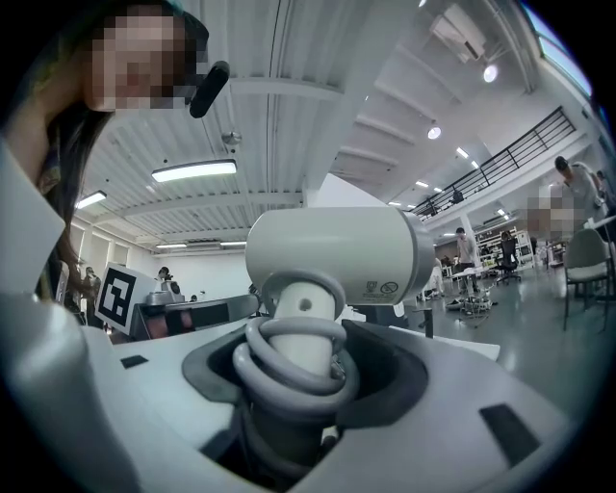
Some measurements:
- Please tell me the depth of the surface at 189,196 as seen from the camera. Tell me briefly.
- The camera sees the surface at 189,196 at a depth of 2.21 m.
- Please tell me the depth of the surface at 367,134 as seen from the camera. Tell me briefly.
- The camera sees the surface at 367,134 at a depth of 4.60 m.
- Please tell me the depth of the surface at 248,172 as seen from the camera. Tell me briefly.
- The camera sees the surface at 248,172 at a depth of 2.00 m.
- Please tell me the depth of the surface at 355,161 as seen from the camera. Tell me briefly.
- The camera sees the surface at 355,161 at a depth of 5.75 m.
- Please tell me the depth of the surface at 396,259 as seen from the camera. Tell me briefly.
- The camera sees the surface at 396,259 at a depth of 0.09 m.
